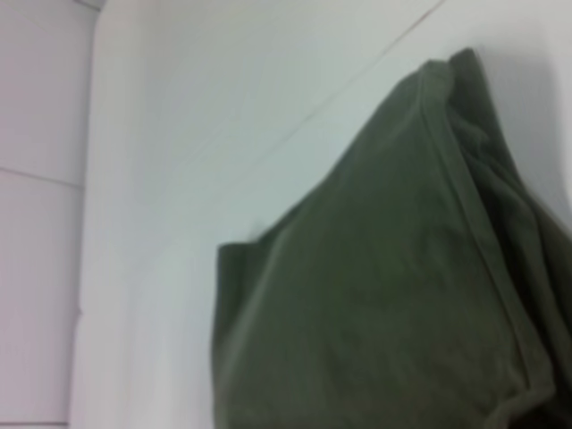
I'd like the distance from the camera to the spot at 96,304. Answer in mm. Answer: 770 mm
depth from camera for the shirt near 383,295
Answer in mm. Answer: 258 mm
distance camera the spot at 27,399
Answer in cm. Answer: 77.8 cm
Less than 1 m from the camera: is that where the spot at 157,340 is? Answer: Yes
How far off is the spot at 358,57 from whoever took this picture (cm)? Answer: 37.7 cm
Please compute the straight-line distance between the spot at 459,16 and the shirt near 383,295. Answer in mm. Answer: 167 mm
